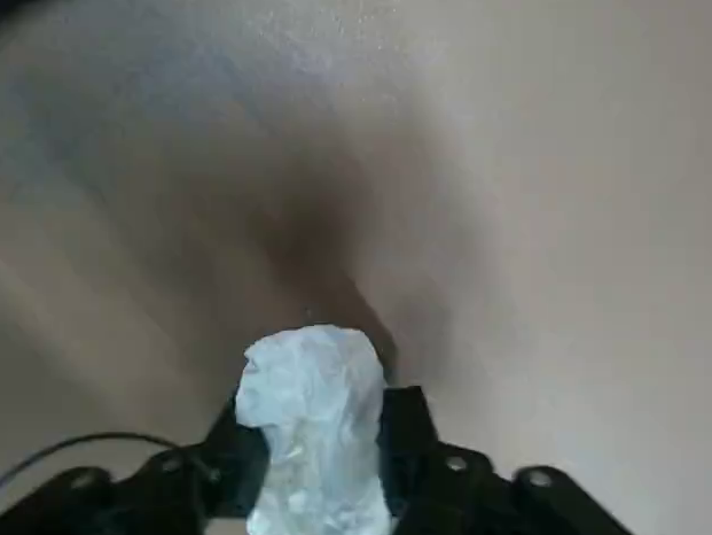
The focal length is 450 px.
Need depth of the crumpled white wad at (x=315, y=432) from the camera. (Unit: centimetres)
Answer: It's 12.3 cm away.
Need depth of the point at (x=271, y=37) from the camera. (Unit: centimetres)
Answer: It's 12.9 cm away.
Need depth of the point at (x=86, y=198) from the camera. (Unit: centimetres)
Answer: It's 14.1 cm away.
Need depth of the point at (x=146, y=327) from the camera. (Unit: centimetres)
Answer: It's 15.6 cm away.
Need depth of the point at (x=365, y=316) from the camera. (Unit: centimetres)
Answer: It's 15.8 cm away.
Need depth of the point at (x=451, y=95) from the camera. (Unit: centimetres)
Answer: It's 13.6 cm away.
